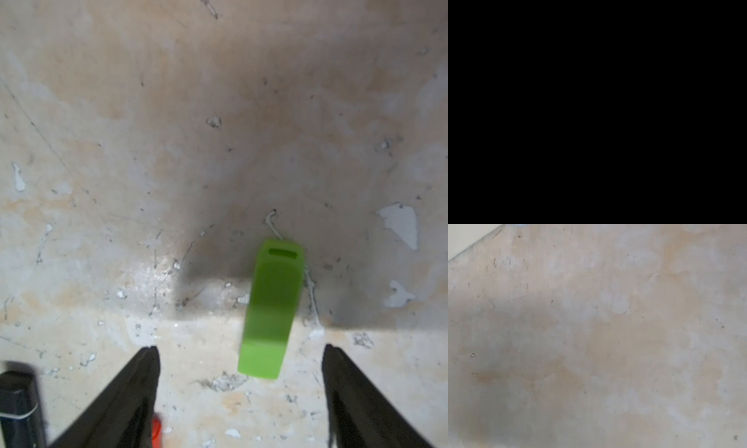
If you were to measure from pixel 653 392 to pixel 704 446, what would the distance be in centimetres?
4.0

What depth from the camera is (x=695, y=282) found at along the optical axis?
23.1cm

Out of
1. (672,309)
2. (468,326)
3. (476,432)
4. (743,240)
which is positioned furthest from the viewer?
(743,240)

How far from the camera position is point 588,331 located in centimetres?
21.2

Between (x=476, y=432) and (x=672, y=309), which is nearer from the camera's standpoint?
(x=476, y=432)

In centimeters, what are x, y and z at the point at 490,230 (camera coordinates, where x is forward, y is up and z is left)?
(22.3, 7.7, 8.2)

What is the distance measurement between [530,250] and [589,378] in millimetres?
101

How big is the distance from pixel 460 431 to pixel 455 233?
0.438 ft

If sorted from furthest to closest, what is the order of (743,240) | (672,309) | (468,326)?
(743,240) > (672,309) > (468,326)

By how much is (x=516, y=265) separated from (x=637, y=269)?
0.279ft

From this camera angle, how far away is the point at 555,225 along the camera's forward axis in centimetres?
23.5

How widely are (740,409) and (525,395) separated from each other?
13.0cm

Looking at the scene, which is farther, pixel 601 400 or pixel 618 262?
pixel 618 262

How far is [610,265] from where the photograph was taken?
0.751ft

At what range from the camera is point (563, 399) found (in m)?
0.196

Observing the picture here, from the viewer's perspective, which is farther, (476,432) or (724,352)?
(724,352)

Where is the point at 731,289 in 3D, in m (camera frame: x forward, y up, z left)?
(0.232, 0.026, -0.080)

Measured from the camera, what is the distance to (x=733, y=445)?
0.661 feet

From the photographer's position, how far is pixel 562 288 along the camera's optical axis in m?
0.220

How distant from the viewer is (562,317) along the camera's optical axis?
21.3 centimetres

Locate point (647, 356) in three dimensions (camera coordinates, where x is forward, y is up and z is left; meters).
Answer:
(0.212, -0.014, -0.029)

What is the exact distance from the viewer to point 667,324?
8.66 inches
